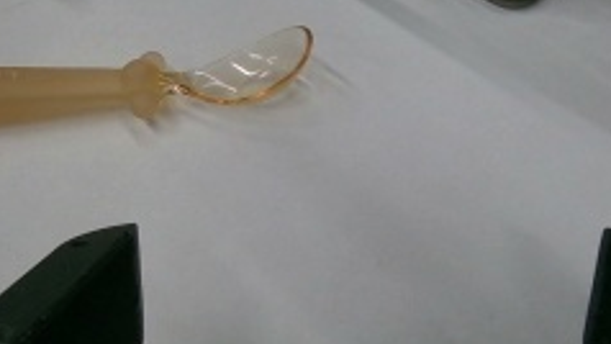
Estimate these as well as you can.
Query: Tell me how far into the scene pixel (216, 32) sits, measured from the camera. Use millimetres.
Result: That's 207 mm.
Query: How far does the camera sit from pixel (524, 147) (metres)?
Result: Around 0.160 m.
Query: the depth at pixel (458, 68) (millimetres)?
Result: It's about 184 mm away.
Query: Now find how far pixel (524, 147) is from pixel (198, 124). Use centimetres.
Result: Looks like 9.8 cm.
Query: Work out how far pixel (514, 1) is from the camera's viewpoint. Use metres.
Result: The depth is 0.199 m.
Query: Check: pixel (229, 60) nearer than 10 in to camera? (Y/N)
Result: Y.
